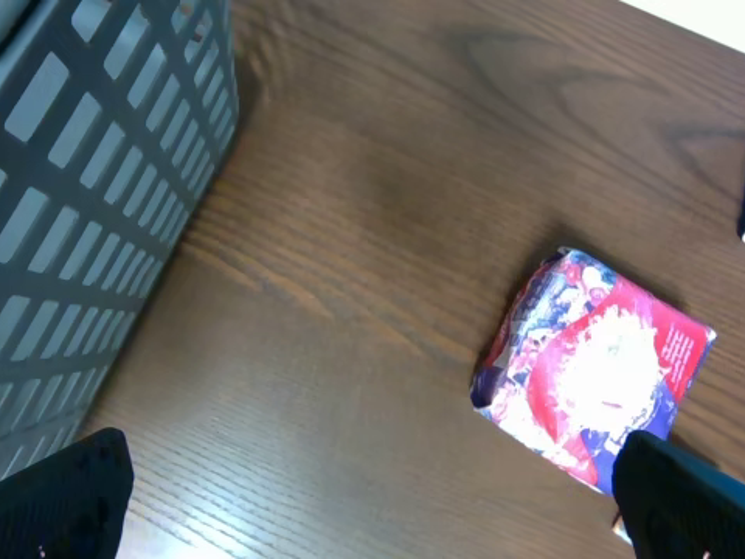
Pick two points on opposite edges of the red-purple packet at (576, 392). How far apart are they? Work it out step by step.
True span ≈ 13.0 cm
Endpoints: (540, 453), (639, 288)
Span in the image = √((639 − 540)² + (453 − 288)²) = 192 px
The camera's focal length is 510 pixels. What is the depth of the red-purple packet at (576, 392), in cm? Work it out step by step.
Depth = focal length × true span / span in the image = 510 × 13.0 / 192 = 34.5 cm
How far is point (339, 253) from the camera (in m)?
0.388
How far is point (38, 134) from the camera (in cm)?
15.3
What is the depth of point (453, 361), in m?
0.381
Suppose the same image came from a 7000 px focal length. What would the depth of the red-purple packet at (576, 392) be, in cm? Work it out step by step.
Depth = focal length × true span / span in the image = 7000 × 13.0 / 192 = 474.0 cm
